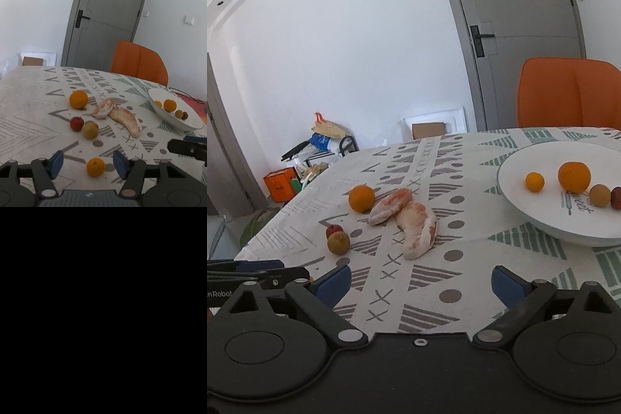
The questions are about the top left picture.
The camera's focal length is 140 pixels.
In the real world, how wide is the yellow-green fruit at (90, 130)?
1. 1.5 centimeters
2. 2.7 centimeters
2
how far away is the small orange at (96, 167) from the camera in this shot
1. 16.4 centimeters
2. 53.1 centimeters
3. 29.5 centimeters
1
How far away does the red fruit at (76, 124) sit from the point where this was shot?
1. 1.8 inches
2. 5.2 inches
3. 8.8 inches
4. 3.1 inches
3
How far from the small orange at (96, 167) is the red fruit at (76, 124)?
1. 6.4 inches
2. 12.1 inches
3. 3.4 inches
3
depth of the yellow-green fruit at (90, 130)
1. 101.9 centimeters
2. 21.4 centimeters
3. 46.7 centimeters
2
